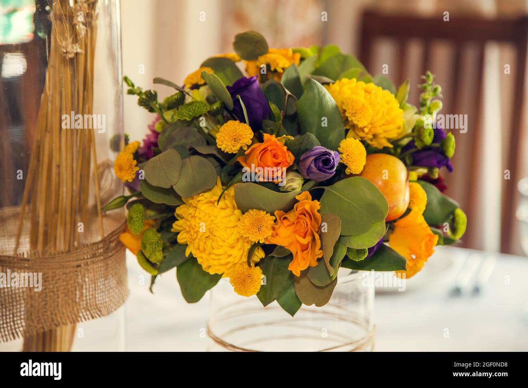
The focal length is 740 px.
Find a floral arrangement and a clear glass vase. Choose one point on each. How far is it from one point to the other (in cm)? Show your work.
Floral arrangement: at (286, 176), depth ≈ 65.7 cm
Clear glass vase: at (297, 328), depth ≈ 75.1 cm
Gap in the image plane ≈ 15.3 cm
Depth gap = 75.1 - 65.7 = 9.4 cm
Straight-line distance = √(gap in the image plane² + depth gap²) = √(15.3² + 9.4²) = 18.0 cm
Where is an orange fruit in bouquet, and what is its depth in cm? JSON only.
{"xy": [389, 182], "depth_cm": 67.8}
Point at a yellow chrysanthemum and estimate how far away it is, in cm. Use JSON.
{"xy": [212, 231], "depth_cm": 65.4}
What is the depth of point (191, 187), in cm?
66.0
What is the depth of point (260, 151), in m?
0.638
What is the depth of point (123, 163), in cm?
71.0
